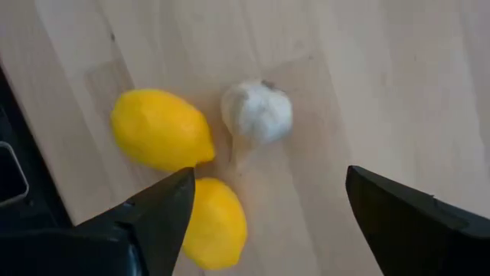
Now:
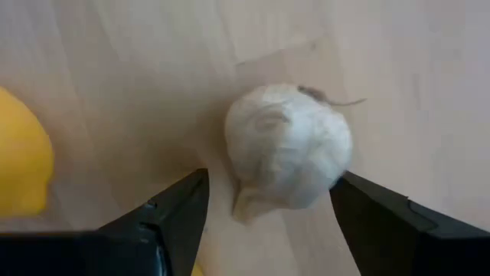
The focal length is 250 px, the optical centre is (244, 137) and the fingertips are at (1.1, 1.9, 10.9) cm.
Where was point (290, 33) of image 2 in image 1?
[295, 47]
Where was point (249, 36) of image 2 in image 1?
[269, 50]
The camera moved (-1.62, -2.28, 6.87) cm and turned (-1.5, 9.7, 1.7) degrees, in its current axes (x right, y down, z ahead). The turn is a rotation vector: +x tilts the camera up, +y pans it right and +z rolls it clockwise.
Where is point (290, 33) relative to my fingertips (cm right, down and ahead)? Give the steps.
Same point in image 1: (295, 47)
Lens distortion: small
With the camera's turn undone = (295, 47) rotated by (1.5, -9.7, -1.7) degrees = (250, 40)
Disparity in x = 250 - 290 = -40 px
Pixels from centre = 250 - 244 = 6 px
Depth = (focal length * move right - pixels from centre * move ahead) / disparity = (250 * (-1.62) - 6 * 6.87) / (-40) = (-405 - 41.22) / (-40) = -446.22 / (-40) = 11.2 cm
Right of the camera = (x - centre x) * depth / focal length = (290 - 244) * 11.2 / 250 = 2.1 cm
Down from the camera = (y - centre y) * depth / focal length = (33 - 137) * 11.2 / 250 = -4.7 cm
Offset = (right, down, depth) - fingertips = (2.1, -4.7, 11.2) - (1.1, 1.9, 10.9) = (1.0, -6.6, 0.3) cm
Between the fingers? no
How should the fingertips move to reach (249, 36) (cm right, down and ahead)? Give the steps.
Same point in image 1: (269, 50)
Lens distortion: small
With the camera's turn undone = (269, 50) rotated by (1.5, -9.7, -1.7) degrees = (224, 43)
Disparity in x = 224 - 249 = -25 px
Pixels from centre = 224 - 244 = -20 px
Depth = (focal length * move right - pixels from centre * move ahead) / disparity = (250 * (-1.62) - (-20) * 6.87) / (-25) = (-405 - (-137.4)) / (-25) = -267.6 / (-25) = 10.7 cm
Right of the camera = (x - centre x) * depth / focal length = (249 - 244) * 10.7 / 250 = 0.2 cm
Down from the camera = (y - centre y) * depth / focal length = (36 - 137) * 10.7 / 250 = -4.3 cm
Offset = (right, down, depth) - fingertips = (0.2, -4.3, 10.7) - (1.1, 1.9, 10.9) = (-0.9, -6.2, -0.2) cm
Between the fingers? no
